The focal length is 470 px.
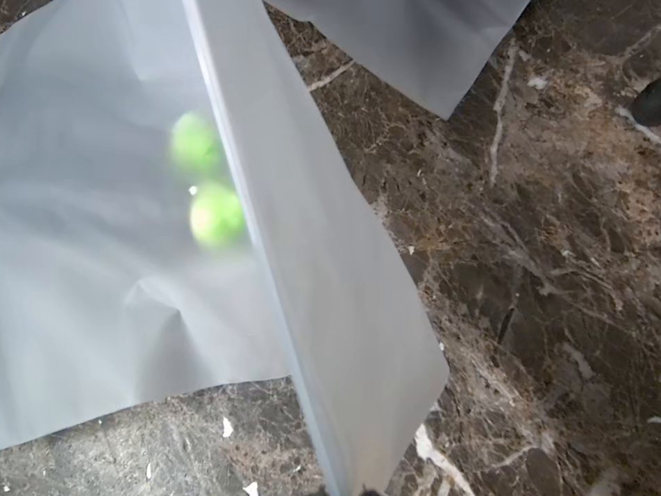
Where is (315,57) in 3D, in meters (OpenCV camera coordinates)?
(-0.009, -0.106, 0.280)

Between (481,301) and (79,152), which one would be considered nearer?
(481,301)

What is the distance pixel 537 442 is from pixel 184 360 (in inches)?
6.38

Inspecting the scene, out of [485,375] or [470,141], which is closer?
[485,375]

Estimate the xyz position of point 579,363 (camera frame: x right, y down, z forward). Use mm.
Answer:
(107, 47, 200)

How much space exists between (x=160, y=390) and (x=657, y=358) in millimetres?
223

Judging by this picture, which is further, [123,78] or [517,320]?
[123,78]

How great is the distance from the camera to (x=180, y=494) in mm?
209

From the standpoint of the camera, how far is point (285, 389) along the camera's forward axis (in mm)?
217

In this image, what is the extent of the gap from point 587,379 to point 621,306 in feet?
0.114

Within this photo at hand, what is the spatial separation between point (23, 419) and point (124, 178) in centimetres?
12.5

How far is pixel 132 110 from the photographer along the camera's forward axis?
27.8cm

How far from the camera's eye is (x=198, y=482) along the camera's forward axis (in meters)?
0.209

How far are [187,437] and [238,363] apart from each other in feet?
0.126

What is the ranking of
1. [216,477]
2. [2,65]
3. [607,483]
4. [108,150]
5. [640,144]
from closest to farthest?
1. [607,483]
2. [216,477]
3. [640,144]
4. [108,150]
5. [2,65]

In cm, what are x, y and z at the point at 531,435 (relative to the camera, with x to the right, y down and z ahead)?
(8.4, 7.3, 19.4)

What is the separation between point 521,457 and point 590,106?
6.50 inches

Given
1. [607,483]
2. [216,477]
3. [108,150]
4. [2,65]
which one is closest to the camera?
[607,483]

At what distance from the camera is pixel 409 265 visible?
22.7 cm

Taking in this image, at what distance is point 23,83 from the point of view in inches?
12.08

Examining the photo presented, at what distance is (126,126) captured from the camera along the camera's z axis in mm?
275

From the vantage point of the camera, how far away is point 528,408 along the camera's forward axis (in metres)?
0.198

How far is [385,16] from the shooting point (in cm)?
22.9
